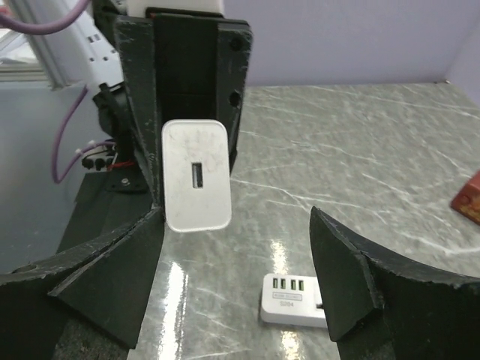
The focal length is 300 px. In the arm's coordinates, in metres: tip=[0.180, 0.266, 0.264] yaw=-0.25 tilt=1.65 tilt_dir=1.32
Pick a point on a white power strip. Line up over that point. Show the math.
White power strip: pixel (290, 296)
Spot straight below the gripper: (235, 214)
Offset right in the image ~ 0.059 m
Offset up in the image ~ 0.052 m (measured parallel to the ground, though from here the point appears below the landing spot)
Image right, in the arm's axes = (cos(yaw), sin(yaw)) = (cos(-0.25), sin(-0.25)) = (0.969, -0.247)
Image up, in the arm's axes = (-sin(yaw), cos(yaw)) = (0.247, 0.969)
Move = offset right * image right + offset up * image up = 0.059 * (0.969, -0.247) + 0.052 * (0.247, 0.969) = (0.070, 0.036) m
Target = tip + move = (0.180, 0.266) + (0.070, 0.036) = (0.250, 0.302) m
Length of the move = sqrt(0.070**2 + 0.036**2) = 0.079 m
Already lined up (within 0.02 m)? 0.079 >= 0.02, so no
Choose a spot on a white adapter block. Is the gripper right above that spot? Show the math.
White adapter block: pixel (193, 144)
Spot straight below the gripper: (235, 214)
Offset right in the image ~ -0.021 m
Offset up in the image ~ 0.021 m
Image right, in the arm's axes = (cos(yaw), sin(yaw)) = (cos(-0.25), sin(-0.25)) = (0.969, -0.247)
Image up, in the arm's axes = (-sin(yaw), cos(yaw)) = (0.247, 0.969)
Move = offset right * image right + offset up * image up = -0.021 * (0.969, -0.247) + 0.021 * (0.247, 0.969) = (-0.015, 0.026) m
Target = tip + move = (0.180, 0.266) + (-0.015, 0.026) = (0.165, 0.292) m
Length of the move = sqrt((-0.015)**2 + 0.026**2) = 0.030 m
Lined up (within 0.02 m)? 0.030 >= 0.02, so no
